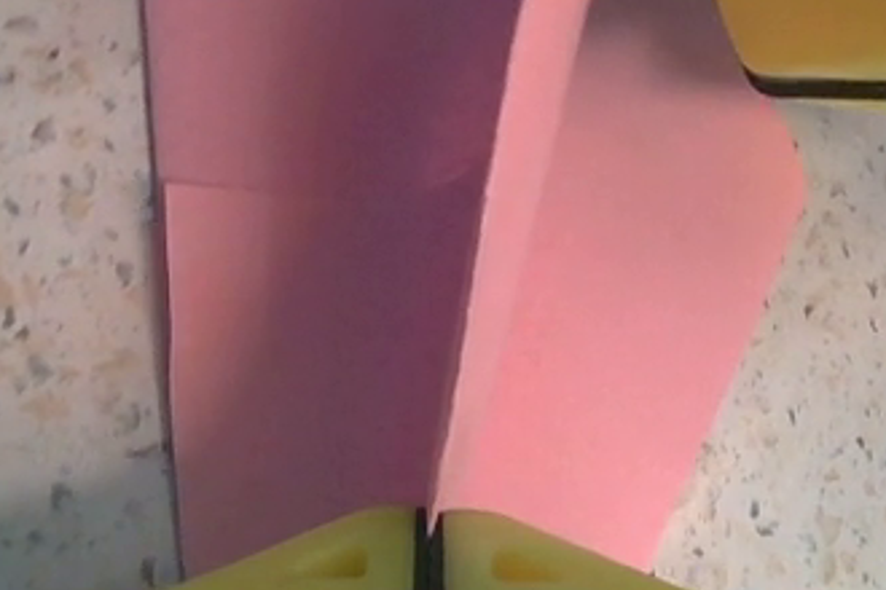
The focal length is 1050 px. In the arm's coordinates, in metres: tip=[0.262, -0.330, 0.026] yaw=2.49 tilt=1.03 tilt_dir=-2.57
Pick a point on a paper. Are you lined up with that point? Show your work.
Paper: pixel (479, 178)
Going straight down, the gripper lands at: (349, 577)
Gap right in the picture: about 0.015 m
Gap up in the picture: about 0.048 m
Picture right, in the arm's axes = (cos(yaw), sin(yaw)) = (cos(2.49), sin(2.49)) = (-0.795, 0.606)
Picture up, in the arm's axes = (-sin(yaw), cos(yaw)) = (-0.606, -0.795)
Move = gap right * picture right + gap up * picture up = 0.015 * (-0.795, 0.606) + 0.048 * (-0.606, -0.795) = (-0.041, -0.029) m
Target = tip + move = (0.262, -0.330) + (-0.041, -0.029) = (0.221, -0.359) m
Distance to move = sqrt((-0.041)^2 + (-0.029)^2) = 0.050 m
Lined up (within 0.02 m)? 0.050 >= 0.02, so no
